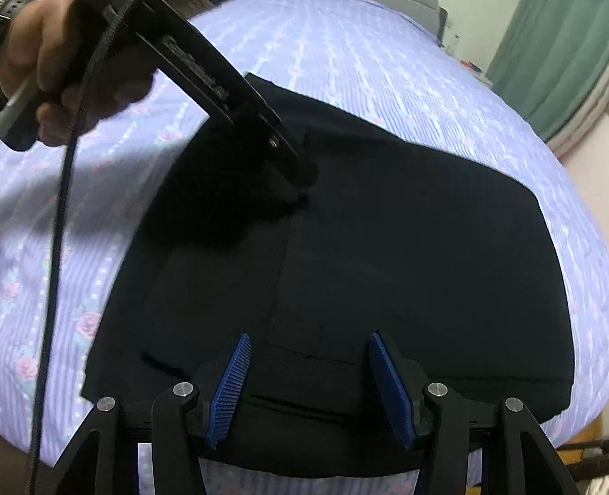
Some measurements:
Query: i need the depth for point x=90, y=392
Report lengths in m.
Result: 0.095 m.
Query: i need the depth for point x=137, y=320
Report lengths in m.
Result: 0.123 m.
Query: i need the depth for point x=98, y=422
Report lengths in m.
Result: 0.052 m.
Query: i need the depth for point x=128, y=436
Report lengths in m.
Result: 0.057 m.
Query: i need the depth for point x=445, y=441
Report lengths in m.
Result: 0.051 m.
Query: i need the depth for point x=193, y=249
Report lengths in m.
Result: 0.150 m.
